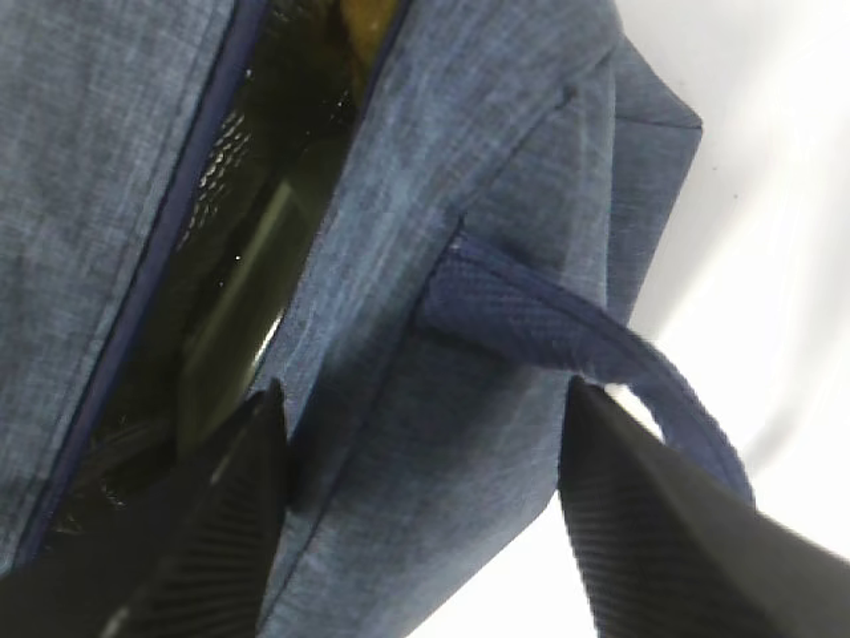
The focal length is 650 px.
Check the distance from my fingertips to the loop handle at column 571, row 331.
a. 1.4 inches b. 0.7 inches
a
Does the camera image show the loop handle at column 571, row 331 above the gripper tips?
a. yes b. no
a
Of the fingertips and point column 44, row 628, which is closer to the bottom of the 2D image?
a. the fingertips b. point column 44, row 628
b
